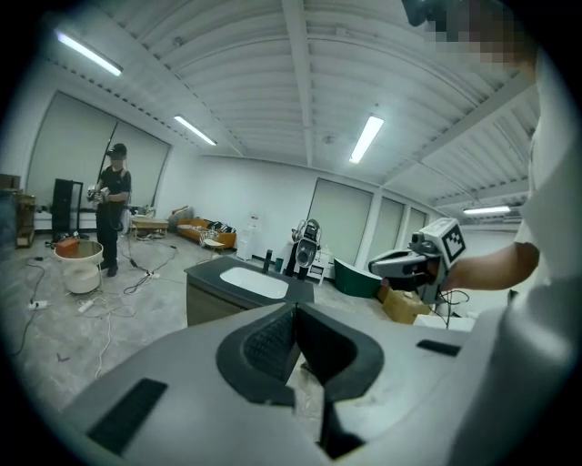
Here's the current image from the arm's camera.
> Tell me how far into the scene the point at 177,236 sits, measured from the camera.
337.1 centimeters
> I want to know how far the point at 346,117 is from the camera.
163.1 centimeters
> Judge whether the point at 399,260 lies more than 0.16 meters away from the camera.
yes
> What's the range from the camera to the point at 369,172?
306.1 centimeters
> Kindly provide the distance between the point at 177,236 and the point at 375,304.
551.1 centimeters
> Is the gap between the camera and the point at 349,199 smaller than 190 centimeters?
no
